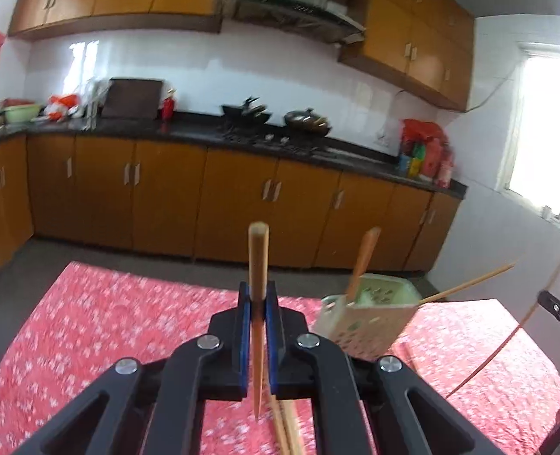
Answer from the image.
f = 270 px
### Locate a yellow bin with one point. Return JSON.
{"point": null}

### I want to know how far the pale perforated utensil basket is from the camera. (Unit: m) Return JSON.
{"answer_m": 0.31}

